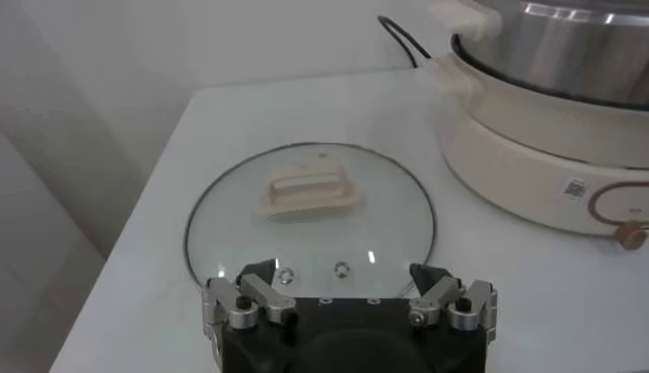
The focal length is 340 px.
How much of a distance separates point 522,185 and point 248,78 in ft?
1.668

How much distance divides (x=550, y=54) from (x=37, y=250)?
777mm

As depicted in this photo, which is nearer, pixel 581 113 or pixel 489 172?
pixel 581 113

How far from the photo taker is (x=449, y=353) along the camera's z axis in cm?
13.0

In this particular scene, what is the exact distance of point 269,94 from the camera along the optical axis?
2.016 ft

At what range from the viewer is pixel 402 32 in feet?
1.940

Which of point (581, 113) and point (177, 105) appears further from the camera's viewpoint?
point (177, 105)

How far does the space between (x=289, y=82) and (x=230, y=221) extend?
369 millimetres

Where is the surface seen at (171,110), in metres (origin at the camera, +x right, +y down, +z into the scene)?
(-0.299, -0.158, 0.651)

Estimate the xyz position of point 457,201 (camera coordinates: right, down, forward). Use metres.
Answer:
(0.154, 0.011, 0.386)

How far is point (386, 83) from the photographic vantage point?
0.625m

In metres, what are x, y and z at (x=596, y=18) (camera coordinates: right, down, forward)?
(0.191, -0.122, 0.233)

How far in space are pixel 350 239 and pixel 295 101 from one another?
333mm

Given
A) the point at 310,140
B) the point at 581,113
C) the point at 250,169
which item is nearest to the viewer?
the point at 581,113

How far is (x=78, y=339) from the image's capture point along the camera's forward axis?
0.281 m

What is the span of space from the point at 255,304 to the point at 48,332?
64.6cm

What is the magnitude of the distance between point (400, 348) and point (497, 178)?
280 mm

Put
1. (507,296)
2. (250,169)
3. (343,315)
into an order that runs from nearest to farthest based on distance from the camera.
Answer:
1. (343,315)
2. (507,296)
3. (250,169)

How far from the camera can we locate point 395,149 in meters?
0.468

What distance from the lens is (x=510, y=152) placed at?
1.062ft

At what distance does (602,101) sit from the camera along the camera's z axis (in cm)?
25.5

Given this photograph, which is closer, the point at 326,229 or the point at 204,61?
the point at 326,229

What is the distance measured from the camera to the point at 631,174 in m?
0.282
